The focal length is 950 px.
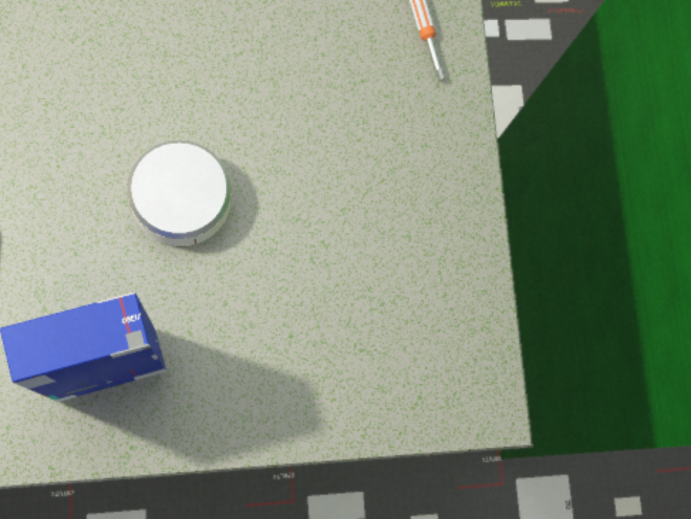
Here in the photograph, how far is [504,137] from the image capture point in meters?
1.571

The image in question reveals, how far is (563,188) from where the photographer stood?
4.293 feet

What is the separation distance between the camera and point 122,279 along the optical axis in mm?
800

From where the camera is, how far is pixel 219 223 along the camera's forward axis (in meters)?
0.799

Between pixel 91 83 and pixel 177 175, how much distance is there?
12.7 centimetres

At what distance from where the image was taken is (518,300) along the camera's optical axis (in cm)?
153.6

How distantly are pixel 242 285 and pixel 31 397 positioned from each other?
0.634 ft

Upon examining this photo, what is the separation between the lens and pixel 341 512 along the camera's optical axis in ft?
5.350

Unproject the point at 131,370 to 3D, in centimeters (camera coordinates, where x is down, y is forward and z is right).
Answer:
(8.4, 71.9, -16.2)

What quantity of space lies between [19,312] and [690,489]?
52.66 inches

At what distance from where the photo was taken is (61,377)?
25.72 inches

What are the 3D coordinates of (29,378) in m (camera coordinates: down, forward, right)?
(0.078, 0.619, -0.206)

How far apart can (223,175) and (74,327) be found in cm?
21.8

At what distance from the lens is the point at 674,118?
38.65 inches

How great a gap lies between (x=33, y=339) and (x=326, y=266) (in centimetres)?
27.9

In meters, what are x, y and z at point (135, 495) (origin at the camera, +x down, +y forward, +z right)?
(0.398, 1.599, -0.354)

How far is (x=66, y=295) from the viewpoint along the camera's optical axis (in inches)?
31.17

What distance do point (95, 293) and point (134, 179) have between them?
10.1cm
